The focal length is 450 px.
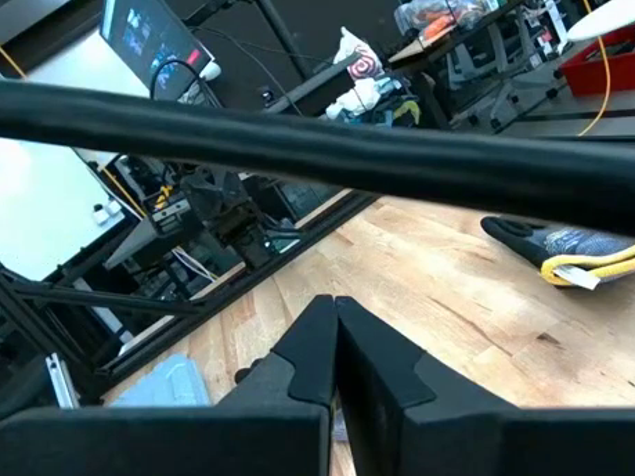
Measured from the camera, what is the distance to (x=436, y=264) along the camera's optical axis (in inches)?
19.33

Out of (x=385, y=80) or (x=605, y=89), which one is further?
(x=385, y=80)

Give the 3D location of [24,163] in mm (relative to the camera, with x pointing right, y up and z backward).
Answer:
(-1839, 464, -2689)

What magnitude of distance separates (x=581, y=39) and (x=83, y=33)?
3.05m

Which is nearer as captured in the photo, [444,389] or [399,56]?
[444,389]

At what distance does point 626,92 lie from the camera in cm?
244.0

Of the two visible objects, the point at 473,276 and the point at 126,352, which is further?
the point at 126,352

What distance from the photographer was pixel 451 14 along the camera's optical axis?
219.7 cm

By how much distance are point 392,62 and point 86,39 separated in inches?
85.14

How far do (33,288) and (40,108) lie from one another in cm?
75.7

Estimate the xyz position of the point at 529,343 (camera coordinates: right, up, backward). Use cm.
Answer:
(15.1, -7.6, -32.8)

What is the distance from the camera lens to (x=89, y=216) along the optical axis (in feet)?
9.59

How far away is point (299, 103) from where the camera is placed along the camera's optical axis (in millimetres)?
1023

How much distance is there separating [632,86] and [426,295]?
2.65m

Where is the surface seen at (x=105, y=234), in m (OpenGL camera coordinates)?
(-1.452, 0.024, -2.985)

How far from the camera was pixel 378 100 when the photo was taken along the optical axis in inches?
119.00

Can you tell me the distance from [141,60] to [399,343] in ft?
4.85

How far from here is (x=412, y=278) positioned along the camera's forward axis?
493 mm

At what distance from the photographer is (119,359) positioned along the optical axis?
795mm

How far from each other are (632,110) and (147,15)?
2264mm

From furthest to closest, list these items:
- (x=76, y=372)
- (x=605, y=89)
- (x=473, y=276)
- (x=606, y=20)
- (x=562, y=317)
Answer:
1. (x=605, y=89)
2. (x=606, y=20)
3. (x=76, y=372)
4. (x=473, y=276)
5. (x=562, y=317)

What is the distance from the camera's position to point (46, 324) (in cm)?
70.0

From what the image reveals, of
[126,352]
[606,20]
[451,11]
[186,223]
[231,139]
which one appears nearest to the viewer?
[231,139]
